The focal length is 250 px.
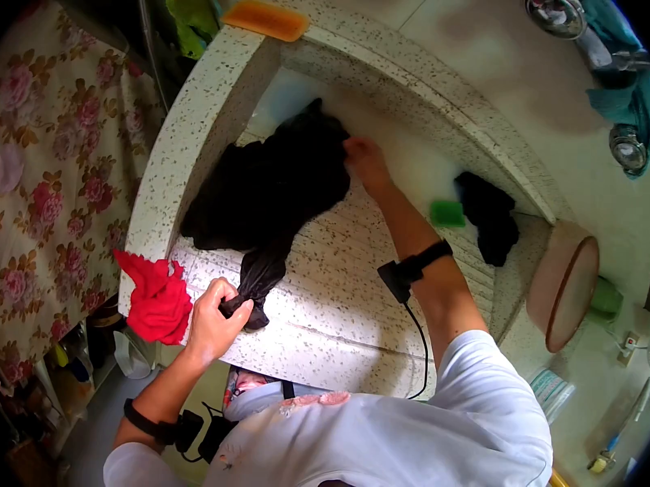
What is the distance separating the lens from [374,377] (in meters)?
0.43

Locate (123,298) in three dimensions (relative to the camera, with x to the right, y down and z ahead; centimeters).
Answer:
(-34.0, 9.2, 31.2)

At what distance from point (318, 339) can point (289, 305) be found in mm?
75

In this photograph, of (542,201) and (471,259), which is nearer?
(542,201)

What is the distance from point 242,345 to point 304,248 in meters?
0.20

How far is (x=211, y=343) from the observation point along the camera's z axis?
265 millimetres

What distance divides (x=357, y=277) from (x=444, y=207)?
0.29m

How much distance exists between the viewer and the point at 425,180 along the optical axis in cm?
56.6

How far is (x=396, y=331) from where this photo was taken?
1.507 ft

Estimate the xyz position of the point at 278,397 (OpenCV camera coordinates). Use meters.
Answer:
(-0.088, 0.293, 0.403)

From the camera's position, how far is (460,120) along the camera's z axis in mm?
353

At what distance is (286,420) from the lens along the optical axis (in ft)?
0.79

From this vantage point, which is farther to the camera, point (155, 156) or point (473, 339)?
point (155, 156)

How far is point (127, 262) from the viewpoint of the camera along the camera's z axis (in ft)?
0.99

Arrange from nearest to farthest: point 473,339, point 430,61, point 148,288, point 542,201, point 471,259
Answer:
1. point 473,339
2. point 430,61
3. point 148,288
4. point 542,201
5. point 471,259

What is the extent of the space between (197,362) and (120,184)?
15.19 inches

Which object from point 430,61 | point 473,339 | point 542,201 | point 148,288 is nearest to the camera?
point 473,339

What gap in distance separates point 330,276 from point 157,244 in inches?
11.72

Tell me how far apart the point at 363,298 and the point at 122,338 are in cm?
122.3

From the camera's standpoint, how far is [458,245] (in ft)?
2.03

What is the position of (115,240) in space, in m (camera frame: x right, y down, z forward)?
(-0.469, -0.010, 0.413)

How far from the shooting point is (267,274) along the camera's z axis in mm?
382

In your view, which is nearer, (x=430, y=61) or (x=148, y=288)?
(x=430, y=61)
